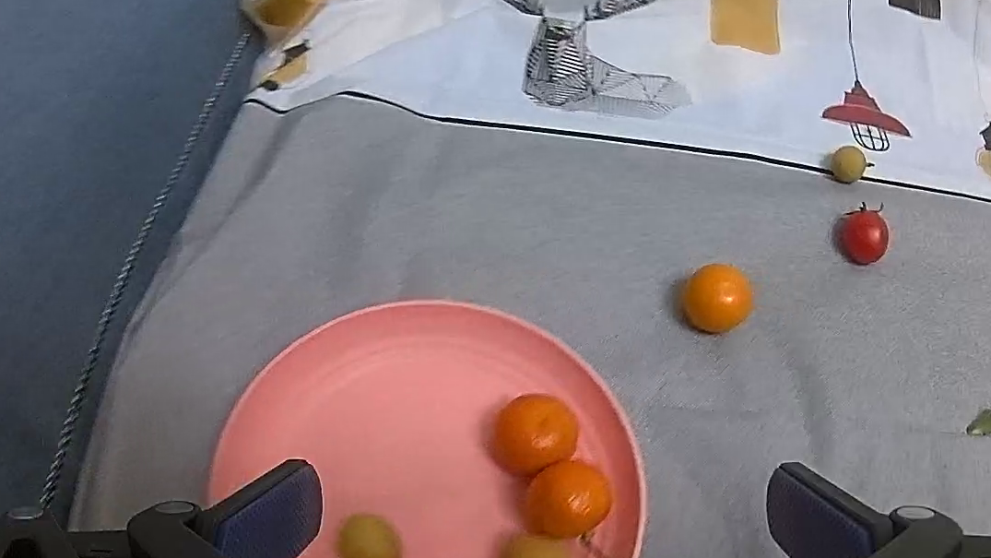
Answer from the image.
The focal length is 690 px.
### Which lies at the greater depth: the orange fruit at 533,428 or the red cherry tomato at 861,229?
red cherry tomato

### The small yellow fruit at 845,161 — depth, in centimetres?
45.2

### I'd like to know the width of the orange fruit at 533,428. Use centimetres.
4.1

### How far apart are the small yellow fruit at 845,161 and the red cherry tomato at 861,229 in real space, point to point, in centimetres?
6.6

